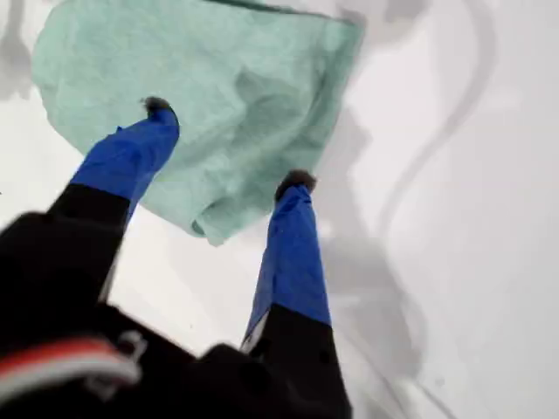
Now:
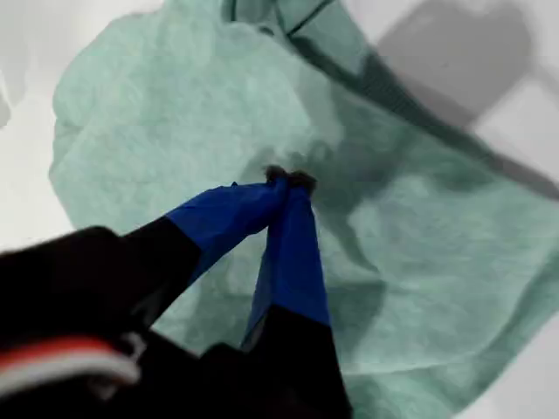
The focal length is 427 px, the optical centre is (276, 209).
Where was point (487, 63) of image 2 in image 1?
out of view
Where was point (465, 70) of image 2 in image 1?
out of view
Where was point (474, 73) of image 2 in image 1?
out of view
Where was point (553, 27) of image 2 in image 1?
out of view
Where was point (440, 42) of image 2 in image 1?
out of view
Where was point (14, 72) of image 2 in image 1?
out of view
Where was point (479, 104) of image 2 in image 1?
out of view
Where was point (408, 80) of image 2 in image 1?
out of view
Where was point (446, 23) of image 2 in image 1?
out of view
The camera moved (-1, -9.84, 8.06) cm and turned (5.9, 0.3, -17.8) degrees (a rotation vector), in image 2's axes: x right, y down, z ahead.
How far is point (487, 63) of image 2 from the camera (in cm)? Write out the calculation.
In image 1: out of view, so can't triangulate
Depth by eye: about 17.3 cm
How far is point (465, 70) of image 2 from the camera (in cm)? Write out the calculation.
In image 1: out of view, so can't triangulate
Depth by eye: about 17.7 cm
